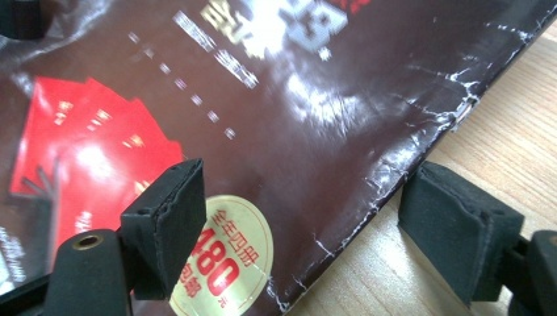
i need the depth for the spot at [146, 161]
Measure in millimetres.
Answer:
Approx. 112 millimeters.
Does the spot at [221, 24] or the spot at [438, 74] sit farther from the camera?
Answer:
The spot at [221, 24].
quick q: the cover seen at [276, 119] under 200 millimeters from the cam?
Answer:
Yes.
Which would the camera see as farther away: the spot at [426, 258] or the spot at [176, 50]?
Answer:
The spot at [176, 50].
Give me the depth of the spot at [317, 38]. Measure in millimetres.
Answer:
Approx. 111 millimeters.
Looking at this photo, what's the depth of the spot at [181, 245]? Measure in millimetres.
Answer:
Approx. 73 millimeters.
